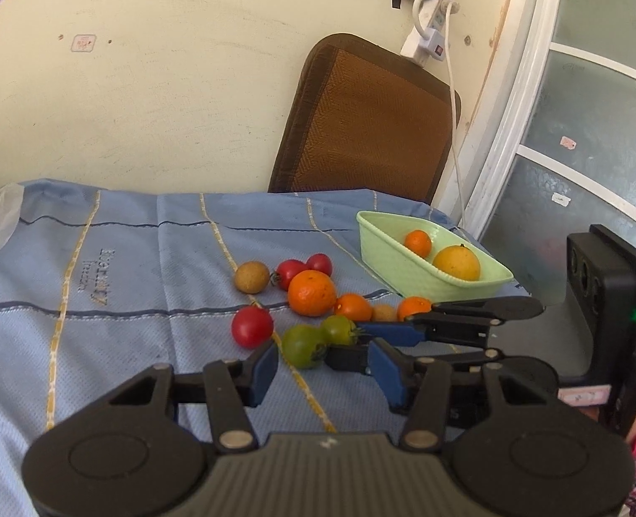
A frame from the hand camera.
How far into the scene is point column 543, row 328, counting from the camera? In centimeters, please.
I'd estimate 15 centimeters.

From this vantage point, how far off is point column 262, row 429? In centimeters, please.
15 centimeters.

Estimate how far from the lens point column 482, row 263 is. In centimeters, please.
It's roughly 40 centimeters from the lens.

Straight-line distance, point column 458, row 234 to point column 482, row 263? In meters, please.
Approximately 0.19 meters.

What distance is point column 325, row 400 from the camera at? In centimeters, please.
It's roughly 18 centimeters from the lens.

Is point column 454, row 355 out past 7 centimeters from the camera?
Yes.

